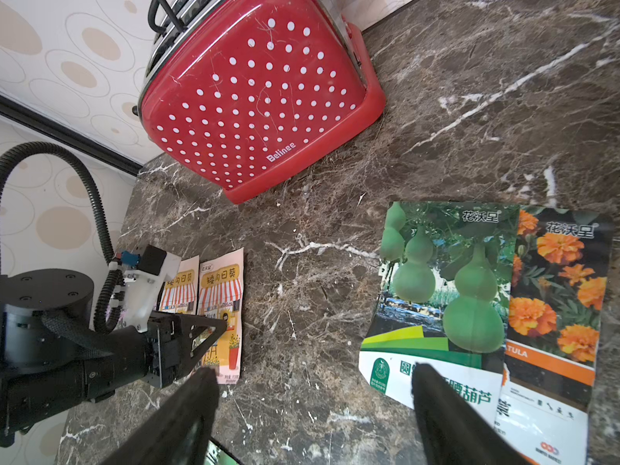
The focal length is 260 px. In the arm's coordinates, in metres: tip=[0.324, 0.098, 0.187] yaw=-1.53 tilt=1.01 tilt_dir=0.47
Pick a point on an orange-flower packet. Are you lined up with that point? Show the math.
Orange-flower packet: pixel (560, 290)
Where the gripper would land, going straight down: (423, 366)
Error right in the image ≈ 0.106 m
Error up in the image ≈ 0.051 m
Image right, in the arm's axes = (cos(yaw), sin(yaw)) = (cos(-1.53), sin(-1.53)) = (0.041, -0.999)
Image up, in the arm's axes = (-sin(yaw), cos(yaw)) = (0.999, 0.041)
Move = error right × image right + error up × image up = 0.106 × (0.041, -0.999) + 0.051 × (0.999, 0.041) = (0.055, -0.104) m
New position = tip + move = (0.324, 0.098) + (0.055, -0.104) = (0.379, -0.006) m
Length of the move = √(0.055² + (-0.104)²) = 0.118 m
Lined up (within 0.02 m)? 0.118 ≥ 0.02, so no
